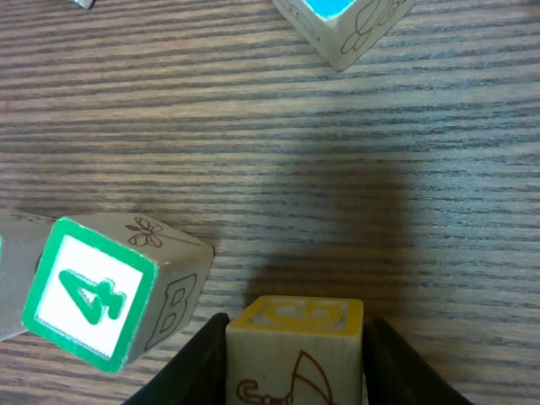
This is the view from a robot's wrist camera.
(1) Width across the cube at x=117, y=285, please.
Solution: 4.1 centimeters
(2) i need the depth for the cube at x=117, y=285
Solution: 8.4 centimeters
